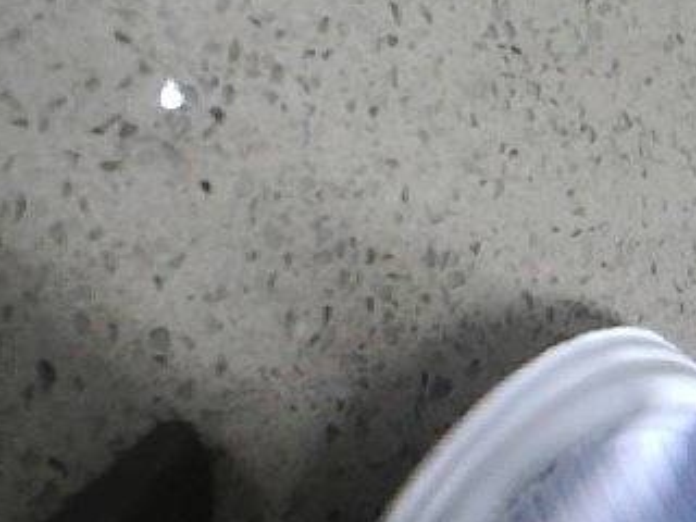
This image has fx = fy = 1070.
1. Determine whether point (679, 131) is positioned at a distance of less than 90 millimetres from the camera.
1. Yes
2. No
2
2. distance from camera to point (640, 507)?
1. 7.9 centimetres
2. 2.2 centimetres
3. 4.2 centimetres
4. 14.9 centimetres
4
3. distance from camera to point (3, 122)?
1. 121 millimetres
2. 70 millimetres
1
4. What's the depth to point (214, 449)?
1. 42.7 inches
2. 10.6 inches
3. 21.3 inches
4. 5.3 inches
4
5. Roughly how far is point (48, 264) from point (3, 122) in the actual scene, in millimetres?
16 millimetres
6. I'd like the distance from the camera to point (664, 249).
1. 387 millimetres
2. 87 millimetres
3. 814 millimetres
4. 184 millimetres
4
